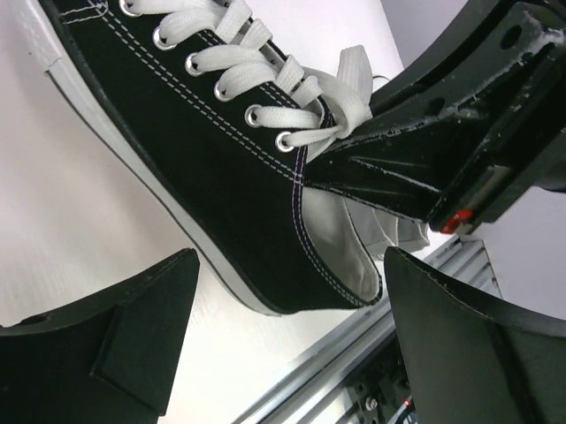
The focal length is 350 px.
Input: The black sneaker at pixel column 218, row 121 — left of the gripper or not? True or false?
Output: True.
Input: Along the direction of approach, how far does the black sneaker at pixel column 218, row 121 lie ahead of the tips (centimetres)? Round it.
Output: Estimated 4 centimetres.
